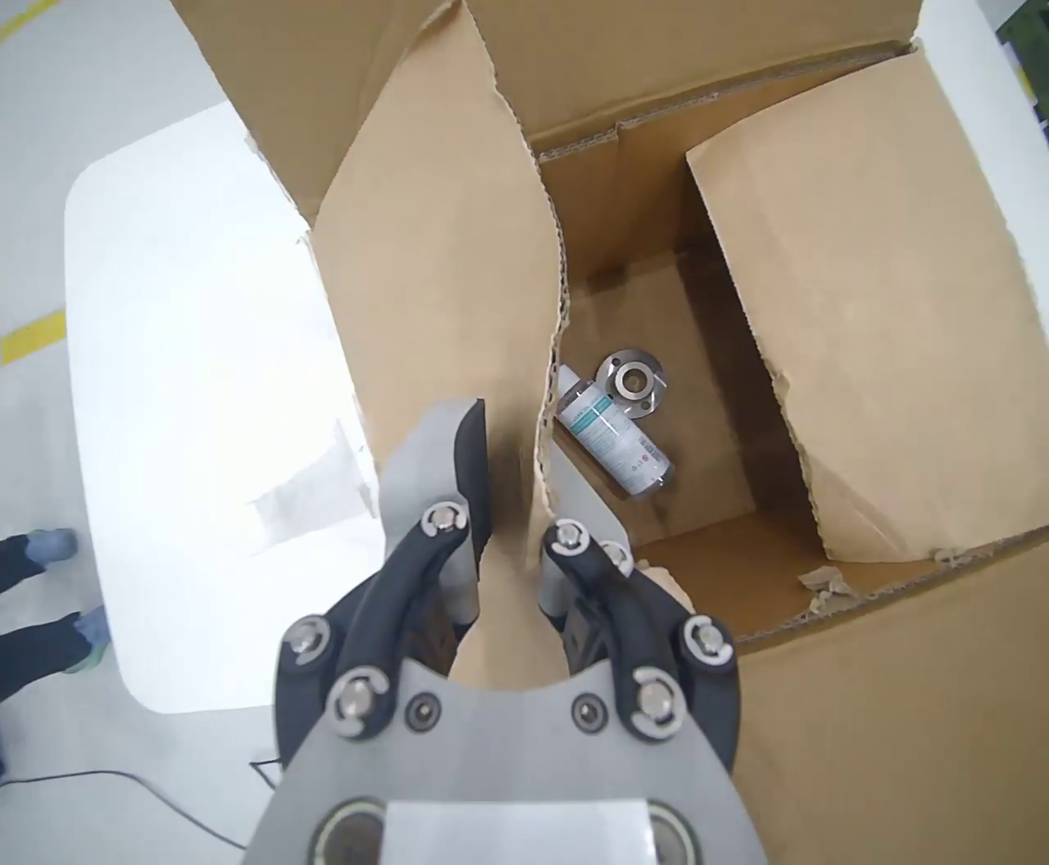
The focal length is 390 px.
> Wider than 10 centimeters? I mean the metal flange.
No
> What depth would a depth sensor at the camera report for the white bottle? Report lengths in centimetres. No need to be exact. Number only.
28
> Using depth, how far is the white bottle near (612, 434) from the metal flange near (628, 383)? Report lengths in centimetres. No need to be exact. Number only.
4
